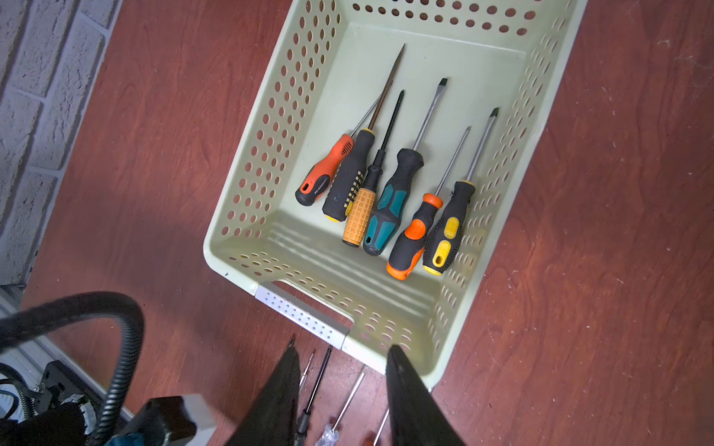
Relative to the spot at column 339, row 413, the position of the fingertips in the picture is higher.
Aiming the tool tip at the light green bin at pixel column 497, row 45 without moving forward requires 5.6 in right and 4.8 in up.
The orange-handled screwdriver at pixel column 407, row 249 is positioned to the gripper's right.
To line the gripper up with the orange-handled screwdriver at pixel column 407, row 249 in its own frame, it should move 2.1 in right and 1.4 in down.
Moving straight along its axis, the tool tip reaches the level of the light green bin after 8.9 in.
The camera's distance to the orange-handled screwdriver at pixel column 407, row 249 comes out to 9.0 in.
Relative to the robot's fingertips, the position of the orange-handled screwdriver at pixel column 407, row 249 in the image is higher.
